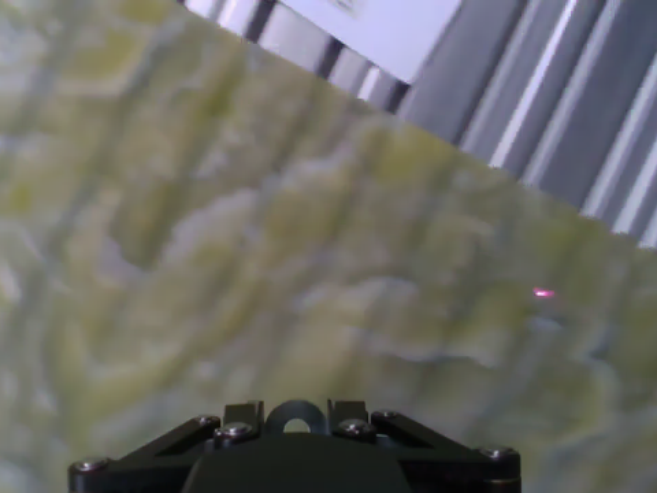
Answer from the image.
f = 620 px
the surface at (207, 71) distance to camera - 299 mm
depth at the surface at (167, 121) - 297 mm
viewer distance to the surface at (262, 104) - 304 mm
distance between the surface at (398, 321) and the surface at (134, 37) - 192 mm
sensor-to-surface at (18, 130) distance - 286 mm
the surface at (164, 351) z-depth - 303 mm
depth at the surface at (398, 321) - 322 mm
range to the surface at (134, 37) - 293 mm
